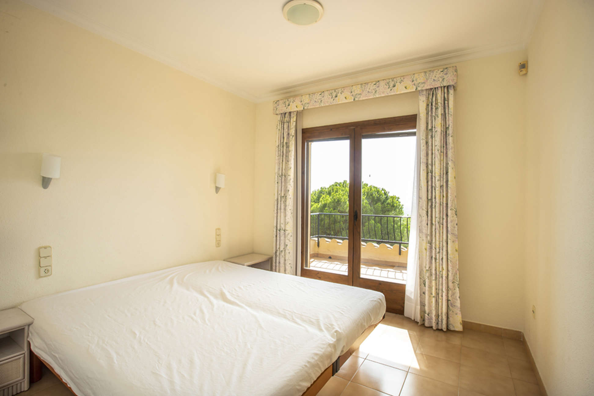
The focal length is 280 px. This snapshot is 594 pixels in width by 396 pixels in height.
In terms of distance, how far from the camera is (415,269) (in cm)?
299

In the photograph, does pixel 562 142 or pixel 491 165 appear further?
pixel 491 165

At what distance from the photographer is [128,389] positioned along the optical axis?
1.14m

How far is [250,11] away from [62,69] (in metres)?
1.55

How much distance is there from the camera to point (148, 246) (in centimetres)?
284

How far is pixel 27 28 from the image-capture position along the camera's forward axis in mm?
2057

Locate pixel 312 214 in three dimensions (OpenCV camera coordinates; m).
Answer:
(0.21, 0.22, 3.87)

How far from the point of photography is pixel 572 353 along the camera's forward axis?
146 cm

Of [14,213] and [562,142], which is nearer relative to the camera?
[562,142]

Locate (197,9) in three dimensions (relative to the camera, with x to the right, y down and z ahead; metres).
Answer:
(-0.77, -1.45, 2.20)

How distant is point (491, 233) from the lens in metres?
2.74

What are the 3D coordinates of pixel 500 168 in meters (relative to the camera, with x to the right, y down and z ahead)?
(1.94, -0.28, 2.70)

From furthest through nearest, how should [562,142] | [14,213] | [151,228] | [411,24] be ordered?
[151,228] > [411,24] > [14,213] > [562,142]

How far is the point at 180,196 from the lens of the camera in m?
3.15

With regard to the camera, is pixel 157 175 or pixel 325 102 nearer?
pixel 157 175

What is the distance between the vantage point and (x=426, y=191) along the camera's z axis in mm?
2910

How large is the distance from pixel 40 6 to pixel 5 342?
238 cm

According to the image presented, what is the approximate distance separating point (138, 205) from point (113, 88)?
108 cm

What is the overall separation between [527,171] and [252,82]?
3.10m

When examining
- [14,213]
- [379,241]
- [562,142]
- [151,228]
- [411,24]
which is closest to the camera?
[562,142]

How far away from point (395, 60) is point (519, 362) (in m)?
2.94

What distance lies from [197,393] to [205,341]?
1.37 feet

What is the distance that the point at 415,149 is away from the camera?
306 centimetres
